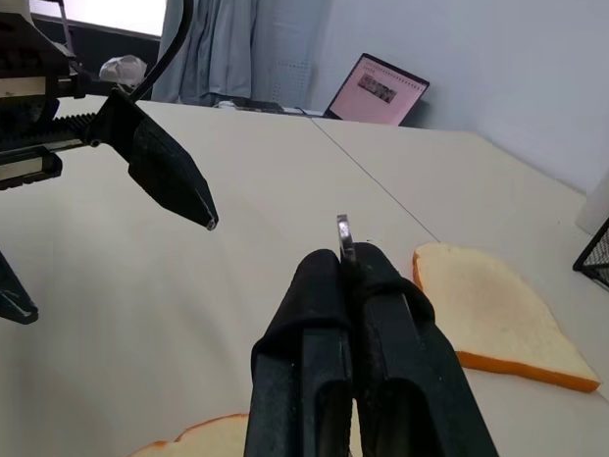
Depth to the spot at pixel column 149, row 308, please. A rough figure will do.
24 cm
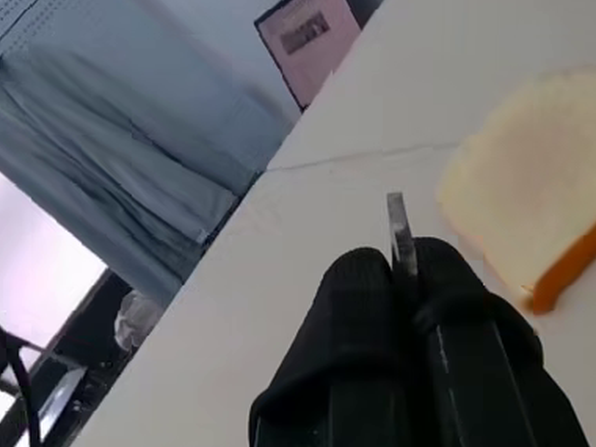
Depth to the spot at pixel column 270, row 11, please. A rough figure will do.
115 cm
